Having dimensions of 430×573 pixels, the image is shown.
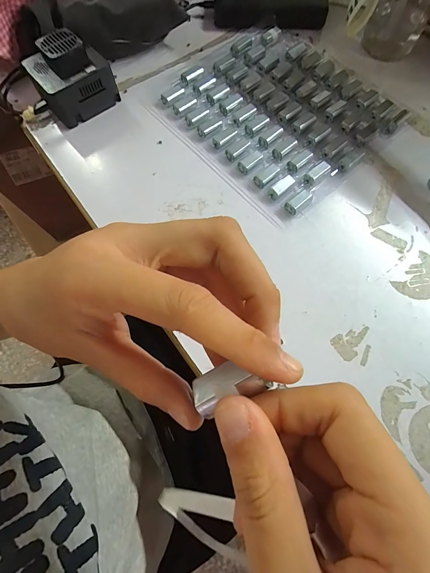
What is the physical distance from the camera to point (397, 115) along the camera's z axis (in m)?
0.34

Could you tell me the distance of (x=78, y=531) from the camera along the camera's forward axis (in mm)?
204

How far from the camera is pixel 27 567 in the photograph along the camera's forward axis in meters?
0.17

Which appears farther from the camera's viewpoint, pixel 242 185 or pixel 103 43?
pixel 103 43

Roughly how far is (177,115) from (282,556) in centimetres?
39.3

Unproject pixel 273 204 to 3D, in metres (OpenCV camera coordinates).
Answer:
(0.062, -0.087, 0.307)

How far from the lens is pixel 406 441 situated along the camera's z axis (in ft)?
0.76

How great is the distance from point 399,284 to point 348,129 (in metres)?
0.19

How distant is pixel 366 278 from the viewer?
0.925 ft

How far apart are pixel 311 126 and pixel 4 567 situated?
453 mm

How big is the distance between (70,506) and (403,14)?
63.0 cm

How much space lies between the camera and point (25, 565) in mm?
172

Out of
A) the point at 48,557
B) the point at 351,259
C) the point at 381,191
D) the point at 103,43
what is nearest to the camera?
the point at 48,557

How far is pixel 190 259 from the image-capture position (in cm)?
10.6

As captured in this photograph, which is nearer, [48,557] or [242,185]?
[48,557]

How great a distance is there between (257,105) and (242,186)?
0.369 feet

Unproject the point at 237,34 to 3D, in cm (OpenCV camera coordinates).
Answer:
(3.1, -34.9, 39.8)

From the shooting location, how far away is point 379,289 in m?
0.28

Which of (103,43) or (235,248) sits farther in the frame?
(103,43)

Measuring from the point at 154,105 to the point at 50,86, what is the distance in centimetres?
11.4

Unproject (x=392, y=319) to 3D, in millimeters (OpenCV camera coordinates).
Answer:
(165, 30, 268)

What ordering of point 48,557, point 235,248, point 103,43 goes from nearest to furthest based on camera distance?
point 235,248
point 48,557
point 103,43

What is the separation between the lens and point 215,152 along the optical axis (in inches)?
13.17
